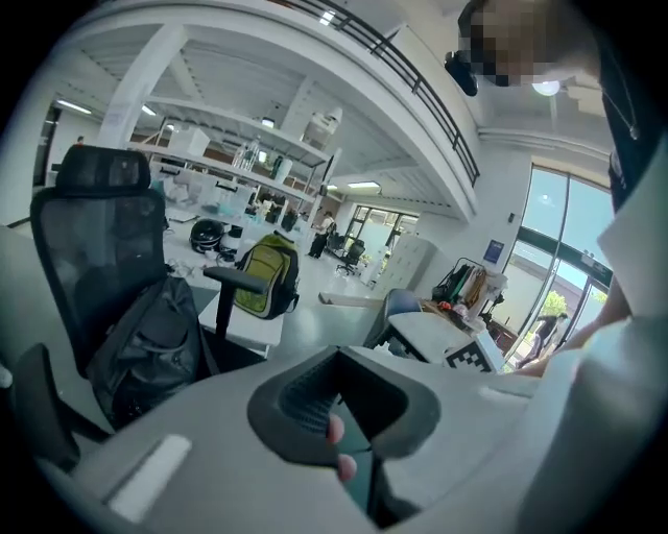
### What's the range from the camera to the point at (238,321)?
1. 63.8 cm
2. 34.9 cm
1

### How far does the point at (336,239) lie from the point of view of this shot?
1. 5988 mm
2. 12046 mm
1

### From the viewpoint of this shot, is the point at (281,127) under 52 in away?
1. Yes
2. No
2

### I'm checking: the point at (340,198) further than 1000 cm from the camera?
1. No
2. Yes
1

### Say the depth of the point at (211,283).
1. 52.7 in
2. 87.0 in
1

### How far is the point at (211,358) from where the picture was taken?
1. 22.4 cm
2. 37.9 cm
2

